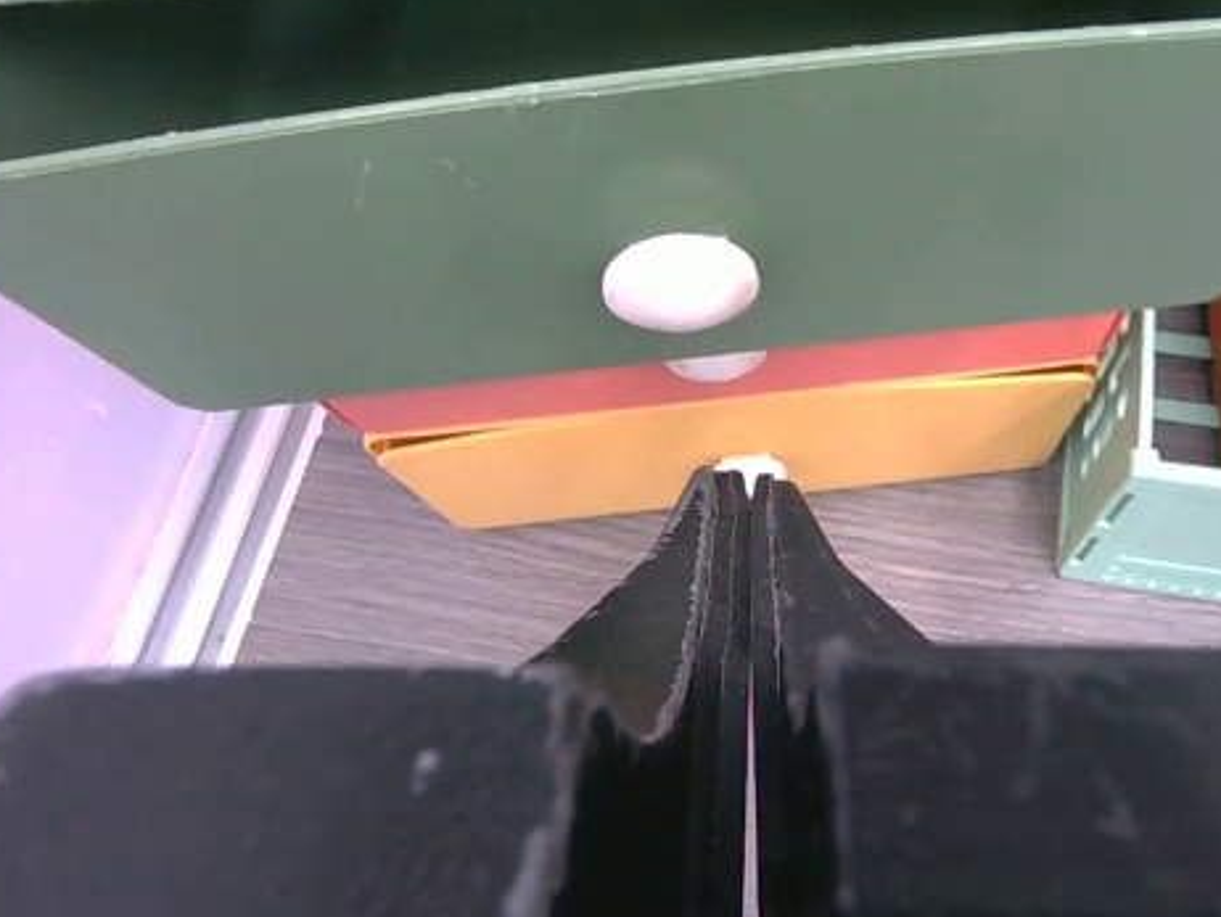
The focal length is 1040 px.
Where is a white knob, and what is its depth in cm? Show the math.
Location: (669, 281)
Edges: (603, 282), (759, 282)
Span in pixels = 759 - 603 = 156 px
Physical span ≈ 2.1 cm
Distance = focal length * physical span / span in pixels = 1040 * 2.1 / 156 = 14.0 cm
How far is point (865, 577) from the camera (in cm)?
31.3
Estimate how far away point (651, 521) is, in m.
0.325
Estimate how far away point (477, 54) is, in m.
0.202
